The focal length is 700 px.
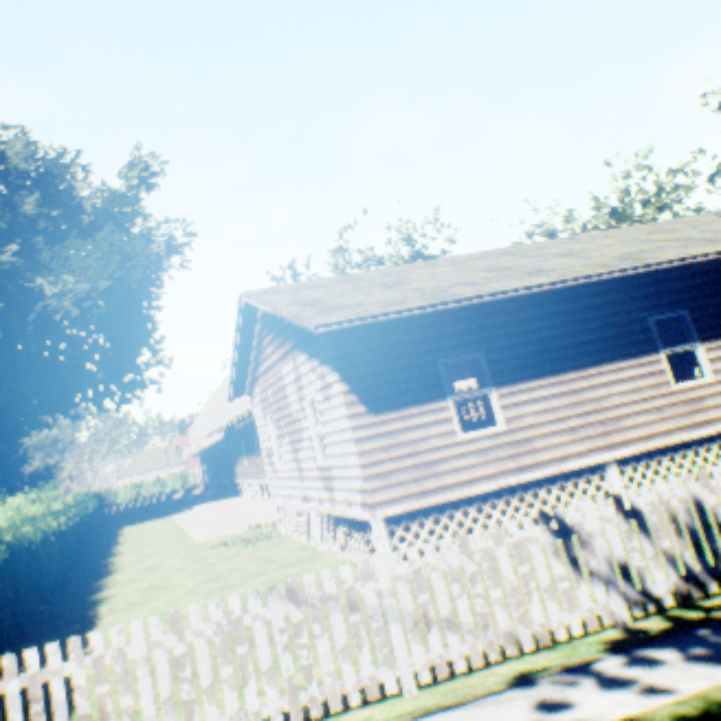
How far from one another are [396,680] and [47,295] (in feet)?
134

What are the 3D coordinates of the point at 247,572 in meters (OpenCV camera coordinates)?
(-2.74, 4.78, 16.98)

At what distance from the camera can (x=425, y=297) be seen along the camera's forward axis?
14.1 meters

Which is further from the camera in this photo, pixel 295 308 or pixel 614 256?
pixel 614 256

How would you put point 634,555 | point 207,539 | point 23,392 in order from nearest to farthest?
1. point 634,555
2. point 207,539
3. point 23,392

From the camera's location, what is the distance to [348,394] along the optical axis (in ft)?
45.9

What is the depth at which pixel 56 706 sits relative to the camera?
21.8 feet

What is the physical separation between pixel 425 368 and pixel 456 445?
1.57 meters

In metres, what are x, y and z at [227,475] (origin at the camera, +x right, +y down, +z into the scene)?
(-11.97, 9.75, 62.61)

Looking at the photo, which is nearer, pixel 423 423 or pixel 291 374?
pixel 423 423

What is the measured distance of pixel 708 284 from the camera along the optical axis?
1695cm

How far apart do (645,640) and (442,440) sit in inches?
273

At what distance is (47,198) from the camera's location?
1667 inches

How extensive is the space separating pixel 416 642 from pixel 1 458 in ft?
136

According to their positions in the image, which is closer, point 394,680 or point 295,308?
point 394,680

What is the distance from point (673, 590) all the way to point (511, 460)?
5.44 m

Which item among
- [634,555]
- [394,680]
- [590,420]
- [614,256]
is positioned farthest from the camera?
[614,256]

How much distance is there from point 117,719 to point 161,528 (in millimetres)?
28205

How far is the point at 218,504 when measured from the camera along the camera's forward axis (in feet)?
148

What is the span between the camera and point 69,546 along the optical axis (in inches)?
894

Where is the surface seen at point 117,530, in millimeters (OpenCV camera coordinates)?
(-14173, 9615, 40816)

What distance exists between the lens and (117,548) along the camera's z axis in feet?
98.1

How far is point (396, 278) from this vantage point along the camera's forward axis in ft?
58.1
